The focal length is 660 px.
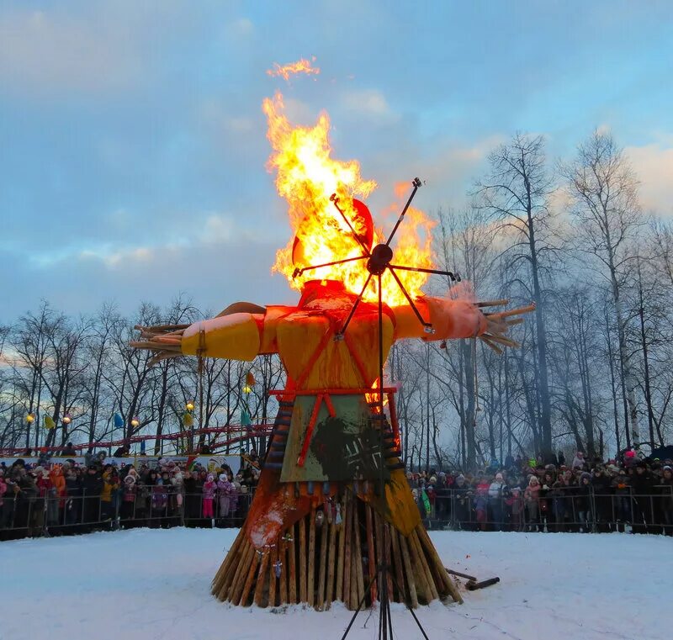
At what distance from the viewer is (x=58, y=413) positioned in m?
40.7

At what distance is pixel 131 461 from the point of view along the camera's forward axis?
80.6ft

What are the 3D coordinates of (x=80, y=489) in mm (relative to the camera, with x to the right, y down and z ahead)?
(-6492, 4286, 16656)

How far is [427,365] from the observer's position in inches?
1275

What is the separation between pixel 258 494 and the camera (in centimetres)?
810

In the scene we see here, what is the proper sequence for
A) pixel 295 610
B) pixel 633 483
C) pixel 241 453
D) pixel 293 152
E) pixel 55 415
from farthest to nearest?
pixel 55 415
pixel 241 453
pixel 633 483
pixel 293 152
pixel 295 610

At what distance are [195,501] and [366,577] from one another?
1197 centimetres

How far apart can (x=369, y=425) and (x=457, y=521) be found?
37.8 feet

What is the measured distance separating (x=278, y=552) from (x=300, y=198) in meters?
4.38

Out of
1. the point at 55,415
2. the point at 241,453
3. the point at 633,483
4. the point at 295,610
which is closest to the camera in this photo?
the point at 295,610

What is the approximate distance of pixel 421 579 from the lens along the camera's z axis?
7727 mm

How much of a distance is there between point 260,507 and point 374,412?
5.96 feet

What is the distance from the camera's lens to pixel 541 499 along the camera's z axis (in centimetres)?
1702

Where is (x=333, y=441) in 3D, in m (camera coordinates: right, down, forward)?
(-0.04, 1.45, 7.88)

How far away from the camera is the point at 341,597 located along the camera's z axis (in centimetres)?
740

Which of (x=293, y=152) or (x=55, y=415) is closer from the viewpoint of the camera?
(x=293, y=152)

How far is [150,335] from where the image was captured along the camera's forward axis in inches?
319

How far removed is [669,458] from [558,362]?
682cm

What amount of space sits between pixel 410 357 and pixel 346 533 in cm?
2520

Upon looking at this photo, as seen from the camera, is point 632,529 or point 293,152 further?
point 632,529

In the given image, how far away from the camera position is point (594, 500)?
1603 cm

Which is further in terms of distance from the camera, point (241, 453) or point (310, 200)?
point (241, 453)

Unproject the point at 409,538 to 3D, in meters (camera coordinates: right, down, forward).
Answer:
(0.87, 2.61, 7.84)
